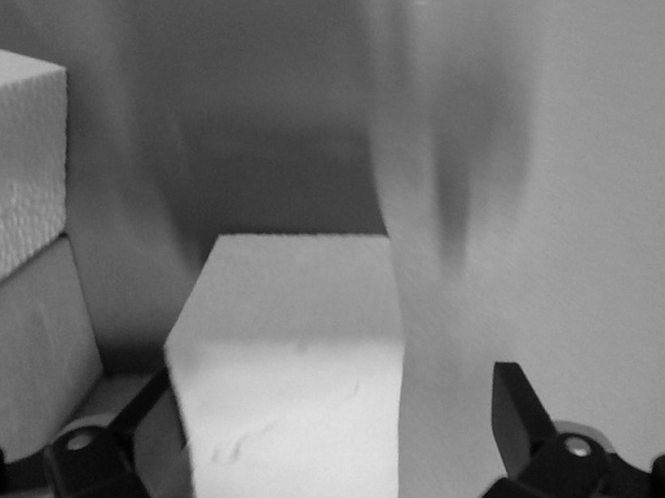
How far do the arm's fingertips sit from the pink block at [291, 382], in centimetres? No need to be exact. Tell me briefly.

Something like 4 cm.

